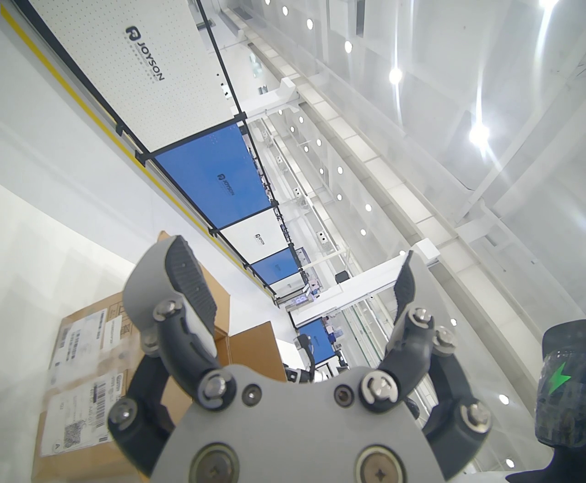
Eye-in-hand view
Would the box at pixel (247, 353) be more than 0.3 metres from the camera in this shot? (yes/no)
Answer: yes
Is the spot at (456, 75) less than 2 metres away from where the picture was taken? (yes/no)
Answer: no
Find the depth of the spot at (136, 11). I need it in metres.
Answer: 1.3 metres
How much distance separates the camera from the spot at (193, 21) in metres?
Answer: 1.5 metres
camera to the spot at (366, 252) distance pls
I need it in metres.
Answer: 7.5 metres
